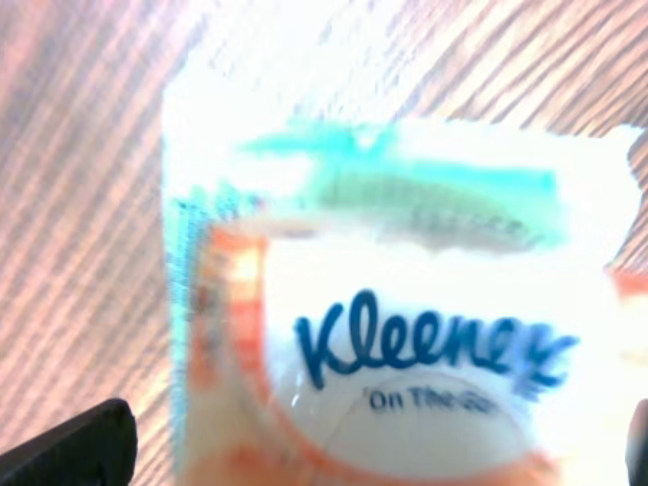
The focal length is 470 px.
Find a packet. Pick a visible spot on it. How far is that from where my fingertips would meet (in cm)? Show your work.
Where the fingertips would meet: pixel (368, 425), depth ≈ 9.5 cm
Packet: pixel (450, 340), depth ≈ 18.6 cm
Forward = object depth - fingertip depth = 18.6 - 9.5 = 9.1 cm
Right of the fingertips ≈ 3.2 cm
Down from the fingertips ≈ -0.2 cm
Straight-line distance = sqrt(forward^2 + right^2 + down^2) = sqrt(9.1^2 + 3.2^2 + (-0.2)^2) = 9.6 cm
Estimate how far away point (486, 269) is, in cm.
18.1
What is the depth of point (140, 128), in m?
0.169
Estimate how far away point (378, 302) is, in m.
0.183
